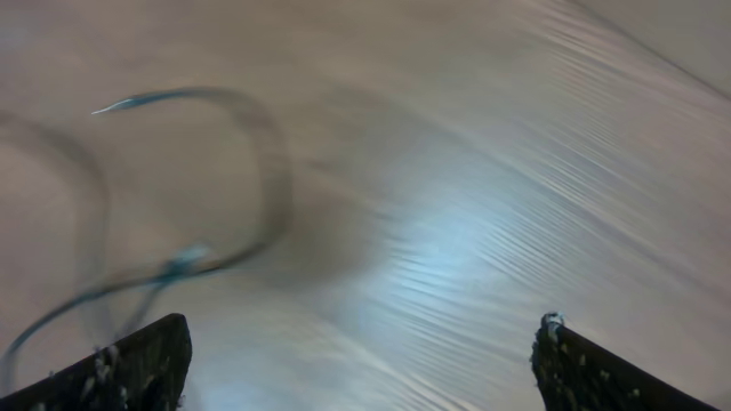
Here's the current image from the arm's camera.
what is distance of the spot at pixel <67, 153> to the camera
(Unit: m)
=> 0.332
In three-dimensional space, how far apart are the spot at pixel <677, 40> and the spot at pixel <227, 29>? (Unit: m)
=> 0.409
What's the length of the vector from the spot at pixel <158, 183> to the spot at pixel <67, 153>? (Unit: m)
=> 0.086
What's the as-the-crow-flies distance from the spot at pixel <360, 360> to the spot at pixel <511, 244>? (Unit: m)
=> 0.175
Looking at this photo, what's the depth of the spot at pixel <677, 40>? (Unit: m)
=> 0.331
